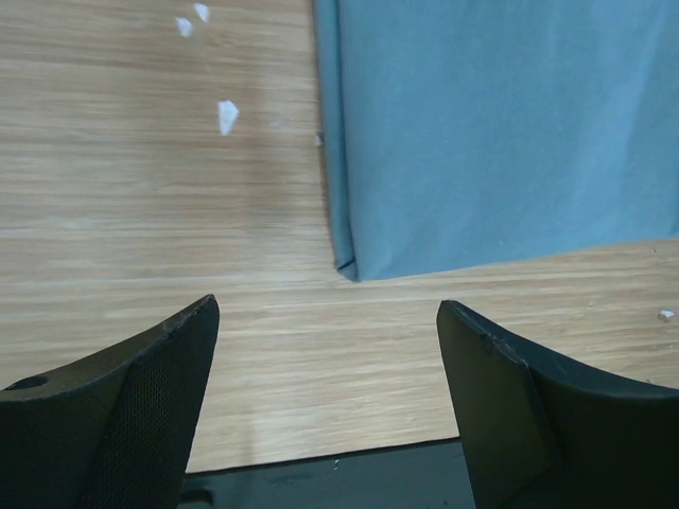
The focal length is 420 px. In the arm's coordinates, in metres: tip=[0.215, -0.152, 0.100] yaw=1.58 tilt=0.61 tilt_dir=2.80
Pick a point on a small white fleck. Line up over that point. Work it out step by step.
Small white fleck: at (185, 25)
Where the gripper would land: (296, 241)
Gap right in the picture ≈ -0.047 m
Gap up in the picture ≈ 0.104 m
Picture right, in the arm's axes = (cos(yaw), sin(yaw)) = (cos(1.58), sin(1.58)) = (-0.009, 1.000)
Picture up, in the arm's axes = (-sin(yaw), cos(yaw)) = (-1.000, -0.009)
Move = gap right · picture right + gap up · picture up = -0.047 · (-0.009, 1.000) + 0.104 · (-1.000, -0.009) = (-0.104, -0.048) m
New position = tip + move = (0.215, -0.152) + (-0.104, -0.048) = (0.111, -0.200) m
Length of the move = √((-0.104)² + (-0.048)²) = 0.115 m
Lined up before moving (within 0.02 m)? 0.115 ≥ 0.02, so no
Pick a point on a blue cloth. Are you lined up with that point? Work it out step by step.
Blue cloth: at (501, 132)
Where the gripper would land: (296, 241)
Gap right in the picture ≈ 0.110 m
Gap up in the picture ≈ 0.058 m
Picture right, in the arm's axes = (cos(yaw), sin(yaw)) = (cos(1.58), sin(1.58)) = (-0.009, 1.000)
Picture up, in the arm's axes = (-sin(yaw), cos(yaw)) = (-1.000, -0.009)
Move = gap right · picture right + gap up · picture up = 0.110 · (-0.009, 1.000) + 0.058 · (-1.000, -0.009) = (-0.059, 0.109) m
New position = tip + move = (0.215, -0.152) + (-0.059, 0.109) = (0.156, -0.043) m
Length of the move = √((-0.059)² + 0.109²) = 0.124 m
Lined up (within 0.02 m)? 0.124 ≥ 0.02, so no
